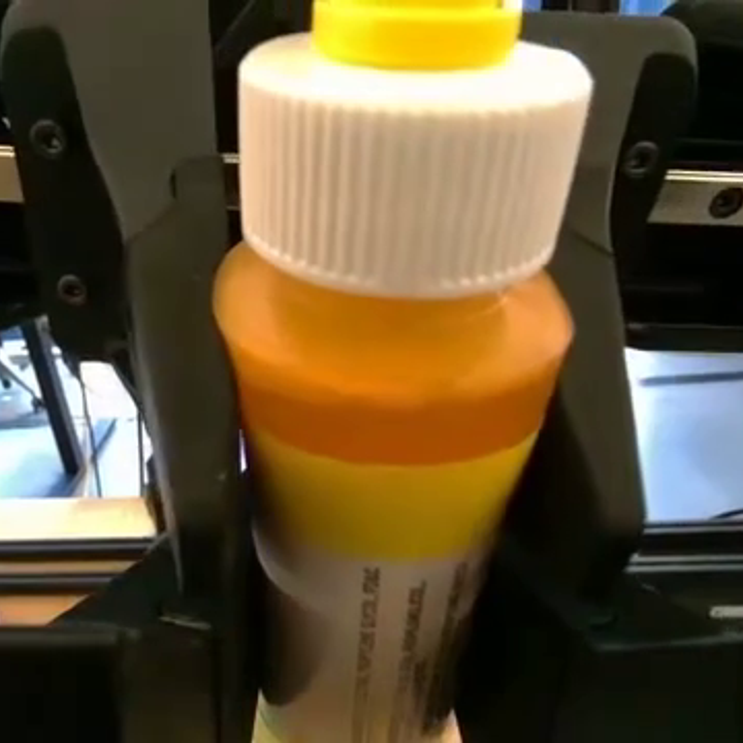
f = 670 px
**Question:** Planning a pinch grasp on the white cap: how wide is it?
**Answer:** 1.5 cm

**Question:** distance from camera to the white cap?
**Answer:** 4.5 cm

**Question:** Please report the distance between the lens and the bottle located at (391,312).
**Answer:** 5.1 cm

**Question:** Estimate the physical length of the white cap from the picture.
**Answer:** 2.6 cm

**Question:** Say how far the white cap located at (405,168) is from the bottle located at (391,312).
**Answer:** 1.1 cm

